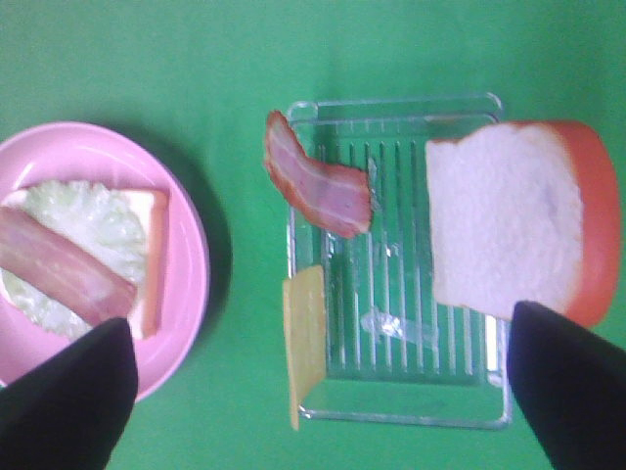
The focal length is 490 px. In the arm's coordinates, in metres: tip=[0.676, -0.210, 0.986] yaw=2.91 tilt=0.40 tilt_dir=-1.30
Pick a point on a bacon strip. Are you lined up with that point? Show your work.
Bacon strip: at (35, 254)
Spot straight below the gripper: (370, 255)
Offset right in the image ≈ -0.244 m
Offset up in the image ≈ -0.002 m
Image right, in the arm's axes = (cos(yaw), sin(yaw)) = (cos(2.91), sin(2.91)) = (-0.973, 0.230)
Image up, in the arm's axes = (-sin(yaw), cos(yaw)) = (-0.230, -0.973)
Move = offset right × image right + offset up × image up = -0.244 × (-0.973, 0.230) + (-0.002) × (-0.230, -0.973) = (0.238, -0.054) m
Target = tip + move = (0.676, -0.210) + (0.238, -0.054) = (0.914, -0.264) m
Distance to move = √(0.238² + (-0.054)²) = 0.244 m
Lined up (within 0.02 m)? 0.244 ≥ 0.02, so no
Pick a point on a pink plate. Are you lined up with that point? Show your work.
Pink plate: at (57, 151)
Spot straight below the gripper: (370, 255)
Offset right in the image ≈ -0.240 m
Offset up in the image ≈ 0.075 m
Image right, in the arm's axes = (cos(yaw), sin(yaw)) = (cos(2.91), sin(2.91)) = (-0.973, 0.230)
Image up, in the arm's axes = (-sin(yaw), cos(yaw)) = (-0.230, -0.973)
Move = offset right × image right + offset up × image up = -0.240 × (-0.973, 0.230) + 0.075 × (-0.230, -0.973) = (0.216, -0.128) m
Target = tip + move = (0.676, -0.210) + (0.216, -0.128) = (0.892, -0.338) m
Distance to move = √(0.216² + (-0.128)²) = 0.251 m
Lined up (within 0.02 m)? 0.251 ≥ 0.02, so no
